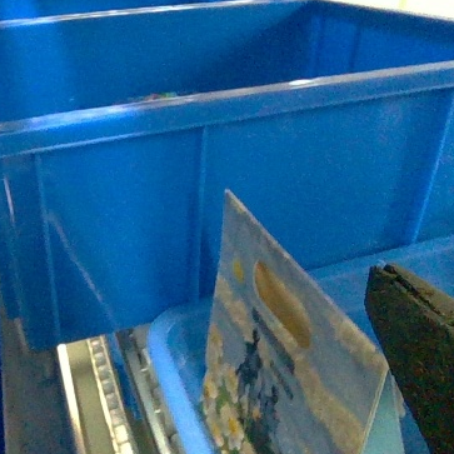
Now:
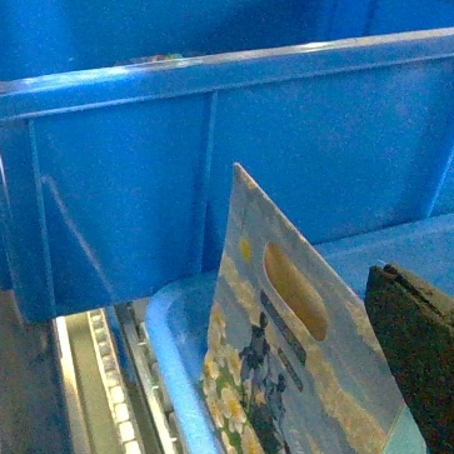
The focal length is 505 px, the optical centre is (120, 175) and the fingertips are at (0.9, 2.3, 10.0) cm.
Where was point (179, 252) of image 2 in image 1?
[177, 279]
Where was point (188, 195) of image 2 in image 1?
[184, 226]
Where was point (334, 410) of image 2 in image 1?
[320, 413]
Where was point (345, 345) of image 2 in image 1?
[327, 350]
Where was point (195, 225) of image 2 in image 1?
[192, 255]
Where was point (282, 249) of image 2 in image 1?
[269, 266]
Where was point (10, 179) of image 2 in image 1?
[17, 211]
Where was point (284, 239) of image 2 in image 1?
[271, 257]
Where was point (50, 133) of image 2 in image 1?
[55, 167]
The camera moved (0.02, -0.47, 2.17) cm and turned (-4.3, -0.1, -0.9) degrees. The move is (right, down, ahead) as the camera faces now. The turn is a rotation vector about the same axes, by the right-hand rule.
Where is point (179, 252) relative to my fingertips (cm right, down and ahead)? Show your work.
Same point in image 1: (177, 279)
Lens distortion: small
Corrected for the turn = (177, 279) rotated by (4.3, 0.1, 0.9) degrees = (176, 241)
Parallax in y = 241 - 252 = -11 px
Pixels from centre = 241 - 175 = 66 px
Depth = (focal length · move down - pixels from centre · move ahead) / parallax = (505 · (-0.47) - 66 · 2.17) / (-11) = (-237.35 - 143.22) / (-11) = -380.57 / (-11) = 34.6 cm
Right of the camera = (x - centre x) · depth / focal length = (179 - 120) · 34.6 / 505 = 4.0 cm
Down from the camera = (y - centre y) · depth / focal length = (252 - 175) · 34.6 / 505 = 5.3 cm
From the fingertips = (right, down, depth) - fingertips = (4.0, 5.3, 34.6) - (0.9, 2.3, 10.0) = (3.1, 3.0, 24.6) cm
Between the fingers? no
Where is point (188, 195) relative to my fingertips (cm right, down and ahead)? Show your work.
Same point in image 1: (184, 226)
Lens distortion: small
Corrected for the turn = (184, 226) rotated by (4.3, 0.1, 0.9) degrees = (184, 189)
Parallax in y = 189 - 195 = -6 px, too small to triangulate
Depth by eye ≈ 31.2 cm
Right of the camera = (x - centre x) · depth / focal length = (188 - 120) · 31.2 / 505 = 4.2 cm
Down from the camera = (y - centre y) · depth / focal length = (195 - 175) · 31.2 / 505 = 1.2 cm
From the fingertips = (right, down, depth) - fingertips = (4.2, 1.2, 31.2) - (0.9, 2.3, 10.0) = (3.3, -1.1, 21.2) cm
Between the fingers? no
